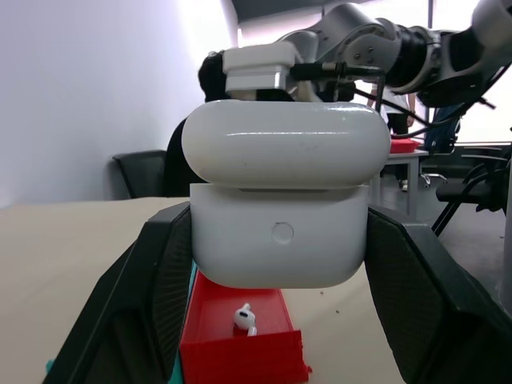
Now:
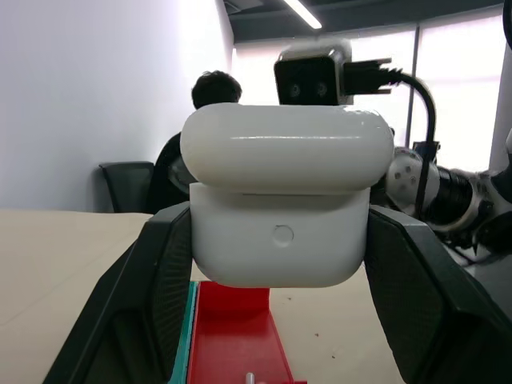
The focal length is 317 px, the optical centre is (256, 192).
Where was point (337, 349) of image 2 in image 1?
[341, 304]
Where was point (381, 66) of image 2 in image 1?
moved
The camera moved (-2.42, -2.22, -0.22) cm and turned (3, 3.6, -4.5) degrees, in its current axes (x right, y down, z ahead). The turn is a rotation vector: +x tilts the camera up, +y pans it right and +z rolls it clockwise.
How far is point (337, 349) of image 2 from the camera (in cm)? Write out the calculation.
Same point in image 1: (341, 304)
Lens distortion: small
Without the rotation = (341, 304) rotated by (-3, -3.6, 4.5) degrees = (312, 327)
Parallax in x = 312 - 337 = -25 px
Pixels from centre = 312 - 256 = 56 px
Depth = (focal length · move right - pixels from centre · move ahead) / parallax = (317 · (-2.42) - 56 · (-0.22)) / (-25) = (-767.14 - (-12.32)) / (-25) = -754.82 / (-25) = 30.2 cm
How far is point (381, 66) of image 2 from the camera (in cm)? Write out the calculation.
Same point in image 1: it moved, so can't triangulate
Depth ≈ 18.6 cm
